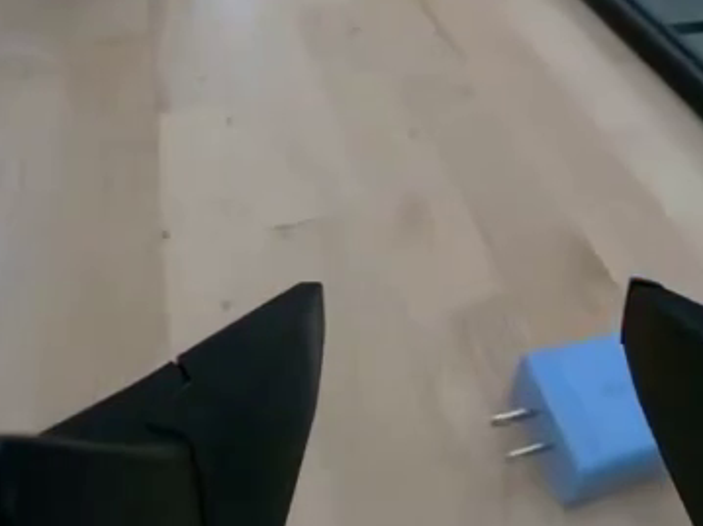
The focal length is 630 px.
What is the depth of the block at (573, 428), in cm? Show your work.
True span ≈ 5.0 cm
Endpoints: (546, 349), (597, 497)
Span in pixels = √((597 − 546)² + (497 − 349)²) = 157 px
Depth = focal length × true span / span in pixels = 630 × 5.0 / 157 = 20.1 cm
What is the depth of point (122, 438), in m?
0.056
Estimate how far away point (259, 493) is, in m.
0.075
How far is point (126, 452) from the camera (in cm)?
4.7
